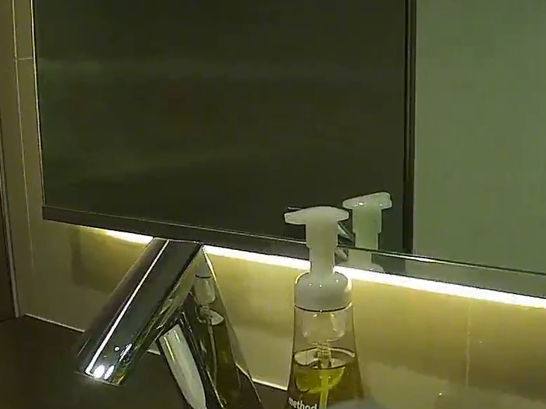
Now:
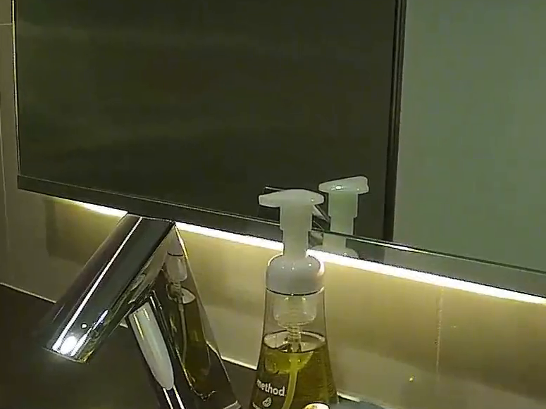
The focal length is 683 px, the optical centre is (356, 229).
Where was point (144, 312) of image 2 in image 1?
[175, 336]
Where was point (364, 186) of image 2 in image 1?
[387, 201]
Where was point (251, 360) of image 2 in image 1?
[282, 380]
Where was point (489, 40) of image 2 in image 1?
[506, 51]
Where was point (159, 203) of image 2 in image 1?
[184, 226]
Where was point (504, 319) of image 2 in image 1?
[533, 328]
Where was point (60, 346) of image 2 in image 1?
[89, 374]
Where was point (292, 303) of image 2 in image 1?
[320, 320]
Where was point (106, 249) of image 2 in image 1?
[132, 275]
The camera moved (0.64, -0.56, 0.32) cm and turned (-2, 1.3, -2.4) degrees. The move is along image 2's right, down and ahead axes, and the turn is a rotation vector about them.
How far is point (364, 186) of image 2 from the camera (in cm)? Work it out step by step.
Match in image 1: (387, 201)
Lens distortion: small
Corrected for the turn = (387, 201) rotated by (2, -1.3, 2.4) degrees = (373, 178)
Disparity in x = 373 − 364 = 9 px, too small to triangulate
Depth by eye ≈ 50.0 cm
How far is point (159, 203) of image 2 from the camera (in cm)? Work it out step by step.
Match in image 1: (184, 226)
Lens distortion: small
Corrected for the turn = (184, 226) rotated by (2, -1.3, 2.4) degrees = (168, 194)
Disparity in x = 168 − 159 = 9 px, too small to triangulate
Depth by eye ≈ 60.7 cm
